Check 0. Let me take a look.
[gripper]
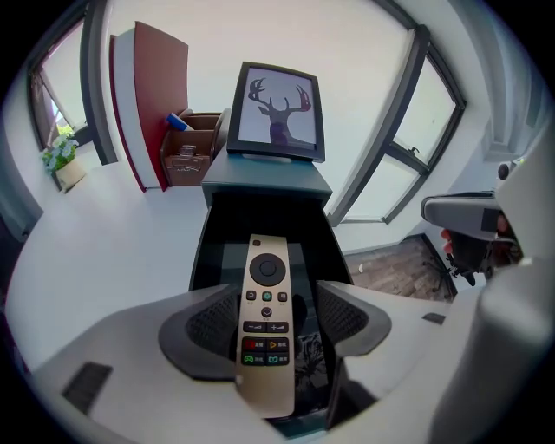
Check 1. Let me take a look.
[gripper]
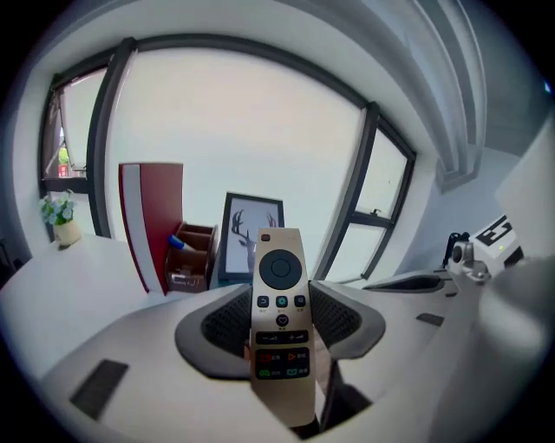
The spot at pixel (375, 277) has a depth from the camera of 138.9 centimeters.
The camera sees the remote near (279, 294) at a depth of 8.8 centimeters.
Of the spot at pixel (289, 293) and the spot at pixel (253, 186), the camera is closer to the spot at pixel (289, 293).
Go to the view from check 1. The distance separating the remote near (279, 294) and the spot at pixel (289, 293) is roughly 0.8 centimeters.
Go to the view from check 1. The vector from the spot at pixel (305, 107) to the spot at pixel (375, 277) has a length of 193.3 centimeters.
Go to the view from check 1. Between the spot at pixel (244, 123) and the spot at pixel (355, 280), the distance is 195.3 centimeters.
